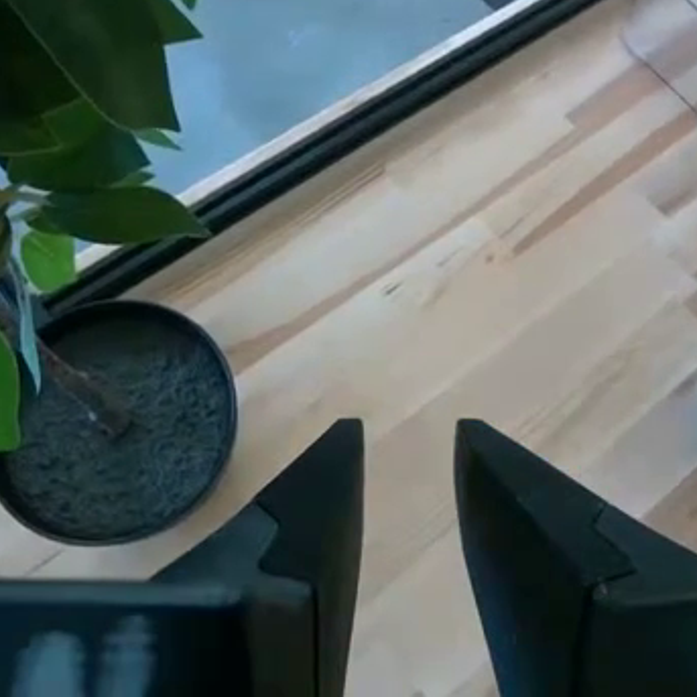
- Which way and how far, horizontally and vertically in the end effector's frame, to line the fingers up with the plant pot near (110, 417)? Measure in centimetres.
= left 12.8; down 8.7
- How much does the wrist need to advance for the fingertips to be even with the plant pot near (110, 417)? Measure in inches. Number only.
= 7.2
